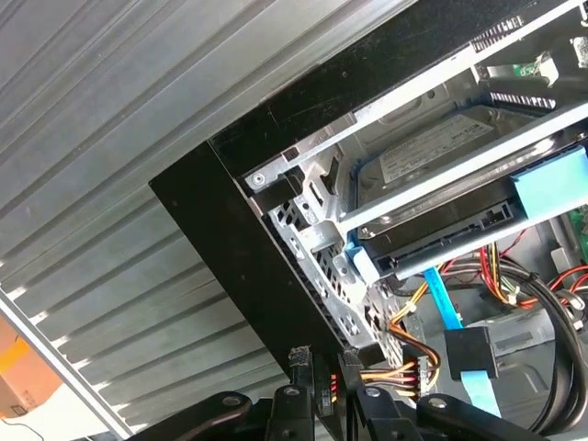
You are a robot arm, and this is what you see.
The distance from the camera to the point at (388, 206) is 6.4 inches.
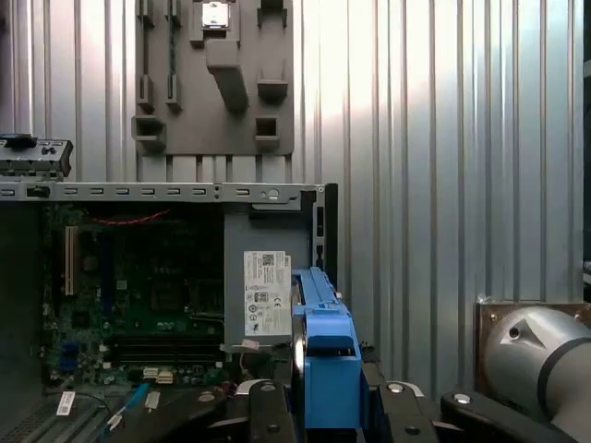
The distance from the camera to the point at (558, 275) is 20.1 inches.
